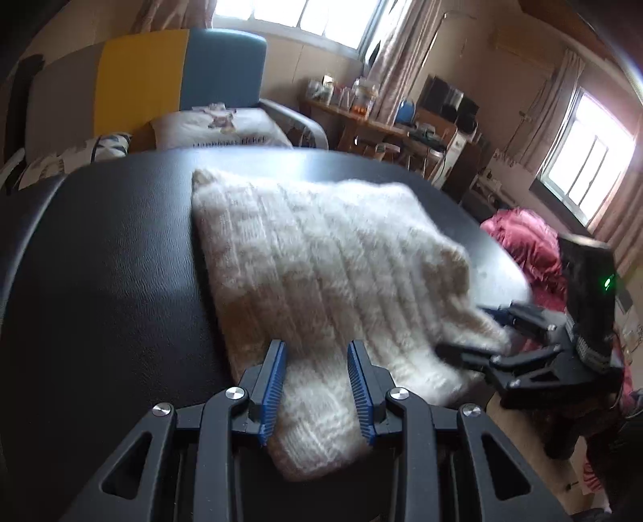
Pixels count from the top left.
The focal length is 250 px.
The depth of the spot at (345, 280) is 14.1 centimetres.
In camera coordinates, the spot at (332, 273) has a depth of 13.8 centimetres.
Looking at the spot at (281, 459) and the spot at (148, 137), the one further back is the spot at (148, 137).
From the viewpoint of this photo, the spot at (312, 377) is 11.8 centimetres away.
